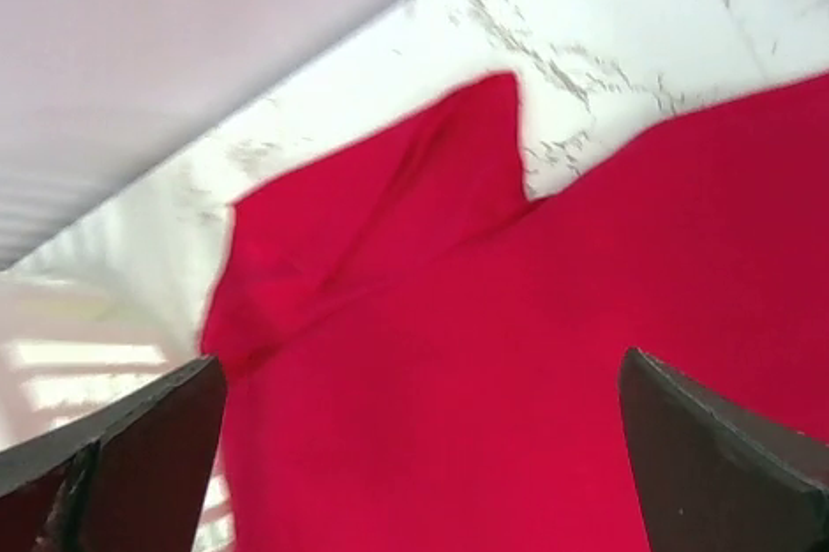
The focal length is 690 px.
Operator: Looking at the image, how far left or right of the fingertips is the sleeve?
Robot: 38 mm left
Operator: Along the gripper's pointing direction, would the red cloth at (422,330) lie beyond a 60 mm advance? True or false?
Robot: true
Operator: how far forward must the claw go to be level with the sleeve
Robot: 186 mm
